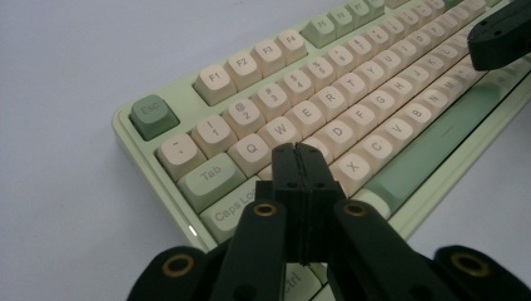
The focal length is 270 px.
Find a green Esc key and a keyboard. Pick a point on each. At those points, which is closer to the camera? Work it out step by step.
Green Esc key: at (153, 119), depth ≈ 13.1 cm
Keyboard: at (360, 84), depth ≈ 16.2 cm
Depths: 13.1 < 16.2
Answer: green Esc key
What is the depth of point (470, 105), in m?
0.161
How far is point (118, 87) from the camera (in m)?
0.192
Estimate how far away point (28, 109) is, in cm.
17.6
